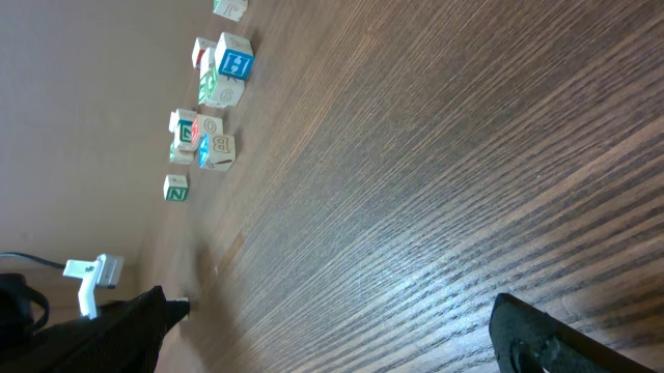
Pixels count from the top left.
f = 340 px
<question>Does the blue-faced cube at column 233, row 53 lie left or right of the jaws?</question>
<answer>left</answer>
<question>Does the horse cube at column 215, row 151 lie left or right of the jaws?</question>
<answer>left</answer>
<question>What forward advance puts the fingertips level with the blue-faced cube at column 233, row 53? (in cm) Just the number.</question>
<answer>28.4</answer>
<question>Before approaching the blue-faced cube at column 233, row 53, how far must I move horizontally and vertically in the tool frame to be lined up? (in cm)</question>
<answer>left: 9.6, up: 5.3</answer>
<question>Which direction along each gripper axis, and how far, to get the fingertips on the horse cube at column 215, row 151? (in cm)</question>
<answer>left: 11.8, down: 4.1, forward: 25.7</answer>
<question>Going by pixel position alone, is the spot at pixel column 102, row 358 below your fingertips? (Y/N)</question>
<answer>Y</answer>
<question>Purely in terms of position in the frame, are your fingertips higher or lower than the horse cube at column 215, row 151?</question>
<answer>lower</answer>
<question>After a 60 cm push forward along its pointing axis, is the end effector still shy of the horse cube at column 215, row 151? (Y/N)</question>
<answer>N</answer>
